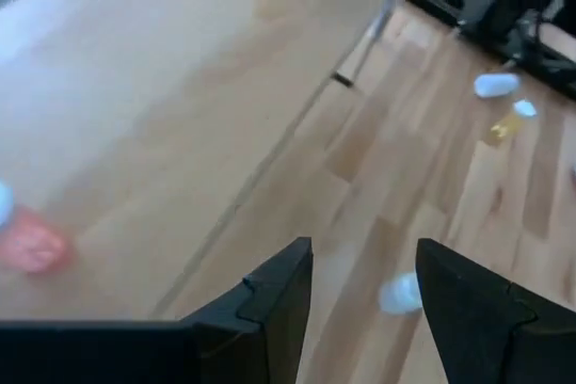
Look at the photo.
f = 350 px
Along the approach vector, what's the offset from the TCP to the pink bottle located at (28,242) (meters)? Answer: 0.050 m
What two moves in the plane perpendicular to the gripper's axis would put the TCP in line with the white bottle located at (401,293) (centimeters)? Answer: right: 4.7 cm, down: 14.0 cm
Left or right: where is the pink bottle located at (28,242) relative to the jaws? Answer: left
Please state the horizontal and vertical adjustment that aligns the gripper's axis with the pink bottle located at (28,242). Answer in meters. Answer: left: 0.160 m, down: 0.023 m
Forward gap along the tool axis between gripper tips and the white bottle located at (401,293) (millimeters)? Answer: 173 mm
